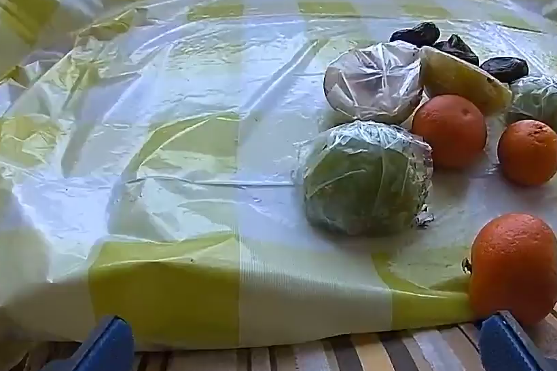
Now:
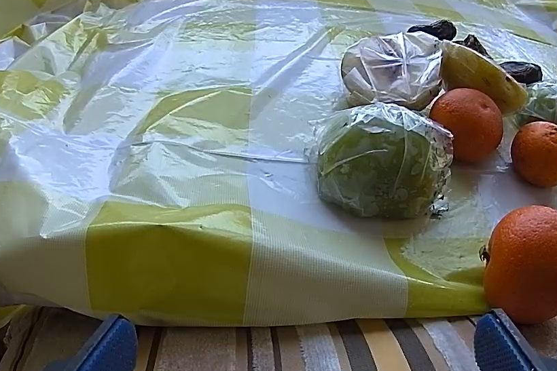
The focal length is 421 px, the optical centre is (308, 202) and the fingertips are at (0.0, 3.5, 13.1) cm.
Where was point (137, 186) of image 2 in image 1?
[133, 224]
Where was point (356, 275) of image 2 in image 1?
[342, 292]
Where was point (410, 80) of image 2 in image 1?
[391, 92]
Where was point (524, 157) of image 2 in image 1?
[510, 158]
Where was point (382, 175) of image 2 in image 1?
[362, 195]
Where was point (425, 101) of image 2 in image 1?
[406, 112]
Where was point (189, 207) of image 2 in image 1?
[183, 241]
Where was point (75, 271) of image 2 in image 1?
[81, 310]
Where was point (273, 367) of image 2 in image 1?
out of view
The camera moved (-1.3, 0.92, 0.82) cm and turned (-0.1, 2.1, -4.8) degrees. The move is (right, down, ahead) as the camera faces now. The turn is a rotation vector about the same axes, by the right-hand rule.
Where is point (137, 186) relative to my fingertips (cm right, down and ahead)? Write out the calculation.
Match in image 1: (133, 224)
Lens distortion: small
Without the rotation = (133, 224) rotated by (0.1, -2.1, 4.8) degrees = (113, 208)
Parallax in x = 113 - 137 = -24 px
Pixels from centre = 113 - 308 = -195 px
Depth = (focal length * move right - pixels from centre * move ahead) / parallax = (421 * (-1.3) - (-195) * 0.82) / (-24) = (-547.3 - (-159.9)) / (-24) = -387.4 / (-24) = 16.1 cm
Right of the camera ~ -6.9 cm
Down from the camera ~ -0.7 cm
From the fingertips = (right, down, depth) - fingertips = (-6.9, -0.7, 16.1) - (0.0, 3.5, 13.1) = (-6.9, -4.2, 3.0) cm
Between the fingers? no
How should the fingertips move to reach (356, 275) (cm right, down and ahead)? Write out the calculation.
Match in image 1: (342, 292)
Lens distortion: small
Without the rotation = (342, 292) rotated by (0.1, -2.1, 4.8) degrees = (319, 293)
Parallax in x = 319 - 356 = -37 px
Pixels from centre = 319 - 308 = 11 px
Depth = (focal length * move right - pixels from centre * move ahead) / parallax = (421 * (-1.3) - 11 * 0.82) / (-37) = (-547.3 - 9.02) / (-37) = -556.32 / (-37) = 15.0 cm
Right of the camera = (x - centre x) * depth / focal length = (356 - 308) * 15.0 / 421 = 1.7 cm
Down from the camera = (y - centre y) * depth / focal length = (275 - 202) * 15.0 / 421 = 2.6 cm
From the fingertips = (right, down, depth) - fingertips = (1.7, 2.6, 15.0) - (0.0, 3.5, 13.1) = (1.7, -0.9, 1.9) cm
Between the fingers? no
